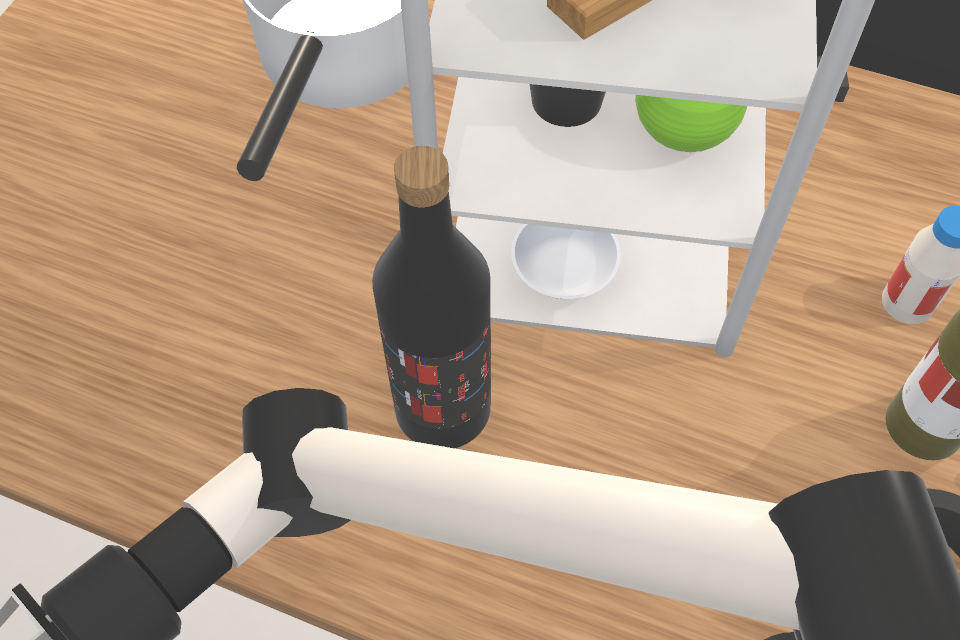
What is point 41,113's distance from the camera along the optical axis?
1.009 m

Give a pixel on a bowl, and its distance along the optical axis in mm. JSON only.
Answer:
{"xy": [565, 260], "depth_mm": 907}

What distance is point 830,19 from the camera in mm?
1127

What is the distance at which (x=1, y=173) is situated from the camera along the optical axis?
97.3 centimetres

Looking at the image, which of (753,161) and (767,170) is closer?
(753,161)

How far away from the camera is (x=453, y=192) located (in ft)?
2.531

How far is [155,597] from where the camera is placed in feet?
2.002

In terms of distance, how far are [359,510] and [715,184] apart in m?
0.350

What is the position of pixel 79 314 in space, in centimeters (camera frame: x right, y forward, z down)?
(-33.4, 89.7, -0.5)

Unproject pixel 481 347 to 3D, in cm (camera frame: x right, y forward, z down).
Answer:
(0.1, 72.6, 1.9)

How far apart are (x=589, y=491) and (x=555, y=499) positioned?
0.018m

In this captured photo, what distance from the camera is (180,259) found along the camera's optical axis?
3.031 feet

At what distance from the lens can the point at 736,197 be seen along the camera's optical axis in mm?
767

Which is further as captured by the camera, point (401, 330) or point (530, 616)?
point (530, 616)

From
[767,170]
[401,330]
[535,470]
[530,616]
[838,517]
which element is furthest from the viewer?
[767,170]

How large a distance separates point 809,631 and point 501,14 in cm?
40.4

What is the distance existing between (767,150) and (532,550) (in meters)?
0.563

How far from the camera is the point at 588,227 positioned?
757mm
